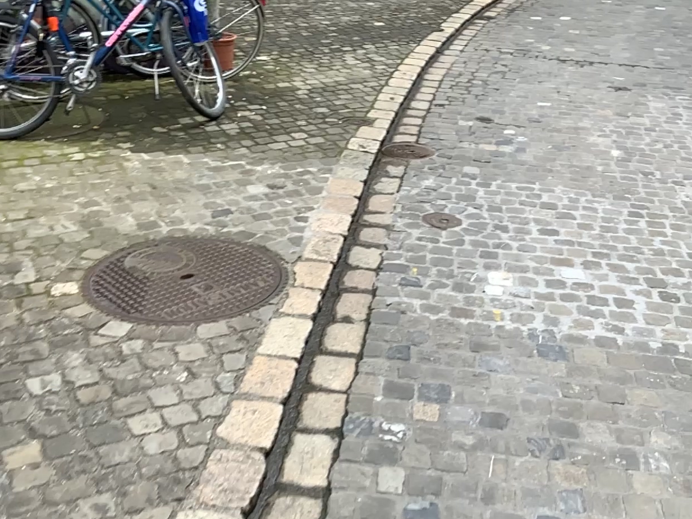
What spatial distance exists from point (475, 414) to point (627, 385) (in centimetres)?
53

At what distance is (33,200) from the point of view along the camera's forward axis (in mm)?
3937

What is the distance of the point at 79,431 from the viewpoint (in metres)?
2.44

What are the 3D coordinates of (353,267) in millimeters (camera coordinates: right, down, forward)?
(30, 30, 3500)

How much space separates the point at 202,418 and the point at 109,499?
375mm

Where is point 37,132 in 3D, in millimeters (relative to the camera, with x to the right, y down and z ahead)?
(-1640, -675, 4766)

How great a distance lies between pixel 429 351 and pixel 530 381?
341mm

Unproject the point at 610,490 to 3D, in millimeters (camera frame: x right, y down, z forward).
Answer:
(686, 598, 2360)

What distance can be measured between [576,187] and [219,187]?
1756 millimetres

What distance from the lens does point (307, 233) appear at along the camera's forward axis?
367 centimetres

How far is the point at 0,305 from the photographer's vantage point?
3077 mm

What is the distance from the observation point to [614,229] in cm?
396

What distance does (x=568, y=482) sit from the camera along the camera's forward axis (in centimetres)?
238

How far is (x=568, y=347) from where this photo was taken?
3.02 m

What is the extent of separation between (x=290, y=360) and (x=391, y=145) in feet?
7.51

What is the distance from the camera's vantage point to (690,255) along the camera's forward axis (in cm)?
374

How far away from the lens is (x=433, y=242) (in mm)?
3764

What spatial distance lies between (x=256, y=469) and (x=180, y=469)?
19 centimetres
